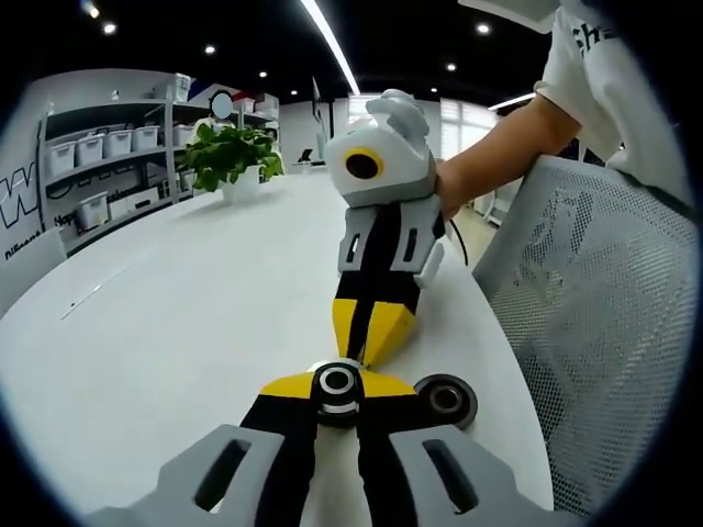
What's farther from the viewpoint: the surface at 288,314 or the surface at 409,373? Answer: The surface at 288,314
Please tell me whether the surface at 428,267 or the surface at 450,305 is farther from the camera. Answer: The surface at 450,305
Need the closer of the surface at 331,438 and the surface at 434,356 to the camera. Answer: The surface at 331,438
What depth does the camera see the surface at 453,378 at? (Unit: cm) Roughly is fine. Answer: 12 cm
So how far is the surface at 428,267 from the surface at 409,373? (Unit: cm) Roughly is fine. Answer: 8 cm
